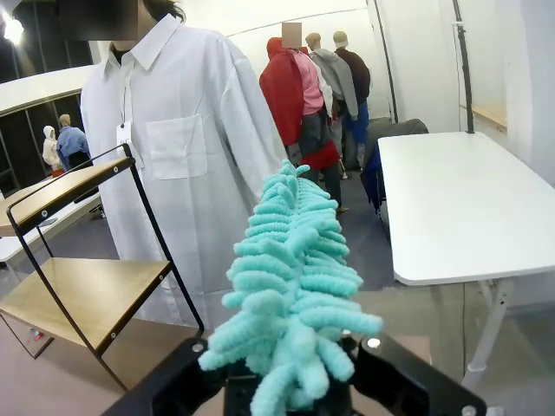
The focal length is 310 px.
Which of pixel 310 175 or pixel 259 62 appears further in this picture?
pixel 259 62

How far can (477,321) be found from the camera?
1251mm

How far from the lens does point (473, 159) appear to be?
102.9cm

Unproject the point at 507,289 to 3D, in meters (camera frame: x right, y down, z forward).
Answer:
(0.551, 0.178, 0.593)

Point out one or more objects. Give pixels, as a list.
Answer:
- duster (295, 286)

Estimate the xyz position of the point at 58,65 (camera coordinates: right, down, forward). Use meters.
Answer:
(-4.710, -3.227, 4.979)

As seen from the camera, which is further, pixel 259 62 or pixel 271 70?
pixel 259 62

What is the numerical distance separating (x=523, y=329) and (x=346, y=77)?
2.63m

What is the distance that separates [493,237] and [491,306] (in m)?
0.19

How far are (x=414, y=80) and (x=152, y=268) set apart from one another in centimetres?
346.7

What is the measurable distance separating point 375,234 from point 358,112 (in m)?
1.55

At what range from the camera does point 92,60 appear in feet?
18.96

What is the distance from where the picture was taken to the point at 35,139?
491.4cm

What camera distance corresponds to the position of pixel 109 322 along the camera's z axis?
0.36 meters

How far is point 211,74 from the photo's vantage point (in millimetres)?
568

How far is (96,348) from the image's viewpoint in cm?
32.0

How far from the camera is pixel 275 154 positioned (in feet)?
2.07

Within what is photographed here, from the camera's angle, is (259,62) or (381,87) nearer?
(381,87)
